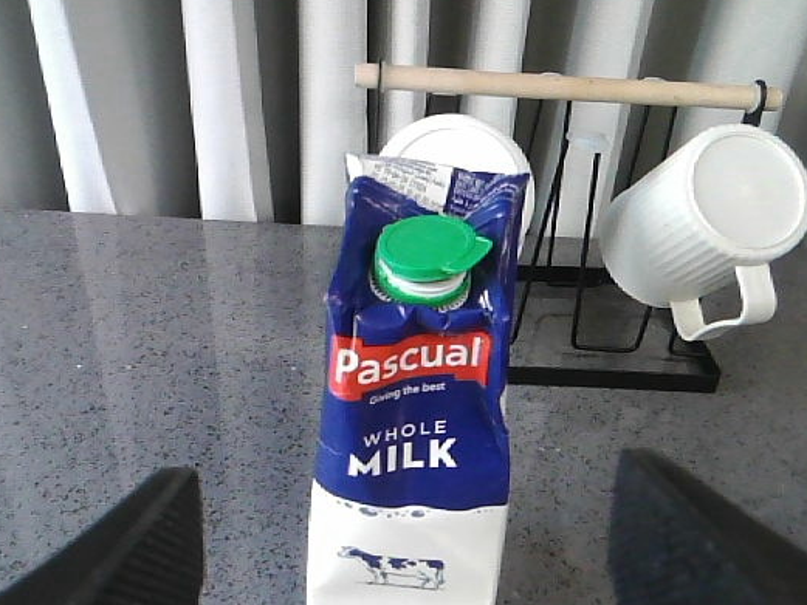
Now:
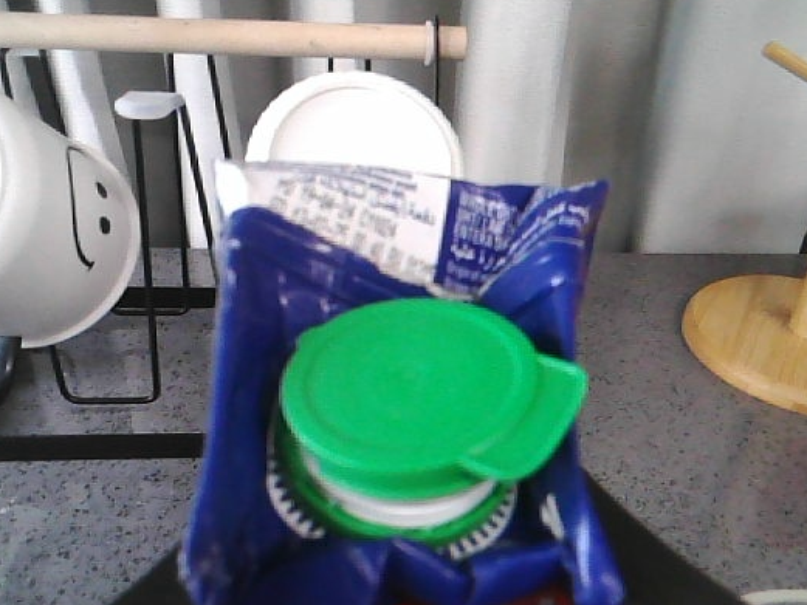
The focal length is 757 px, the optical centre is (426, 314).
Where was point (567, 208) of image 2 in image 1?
moved
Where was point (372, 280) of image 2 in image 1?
moved
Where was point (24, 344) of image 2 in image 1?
hidden
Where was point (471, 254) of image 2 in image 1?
moved
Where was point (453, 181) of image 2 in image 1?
moved
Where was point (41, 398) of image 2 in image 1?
hidden
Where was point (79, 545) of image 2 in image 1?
hidden
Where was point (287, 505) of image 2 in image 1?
moved
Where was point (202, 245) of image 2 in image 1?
hidden
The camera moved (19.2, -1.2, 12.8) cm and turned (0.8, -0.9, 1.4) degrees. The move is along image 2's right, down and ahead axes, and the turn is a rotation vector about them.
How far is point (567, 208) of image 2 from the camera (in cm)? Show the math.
In image 1: it moved, so can't triangulate
Estimated depth ≈ 9.8 cm
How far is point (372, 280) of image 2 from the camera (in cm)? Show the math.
In image 1: it moved, so can't triangulate
Estimated depth ≈ 9.8 cm
